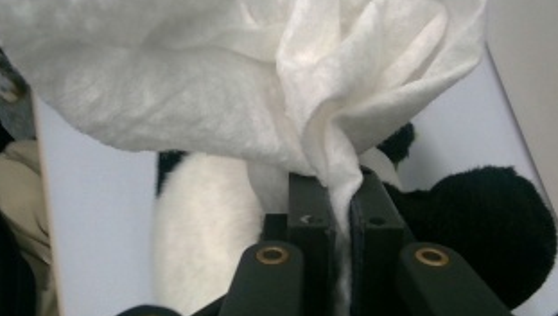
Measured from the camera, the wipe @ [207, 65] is 9.3 cm away.
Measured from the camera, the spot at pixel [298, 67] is 9.2 cm away.
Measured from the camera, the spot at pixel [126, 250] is 27.0 cm away.
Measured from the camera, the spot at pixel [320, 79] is 8.9 cm away.
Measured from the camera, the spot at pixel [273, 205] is 11.2 cm away.
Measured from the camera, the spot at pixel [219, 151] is 9.6 cm away.
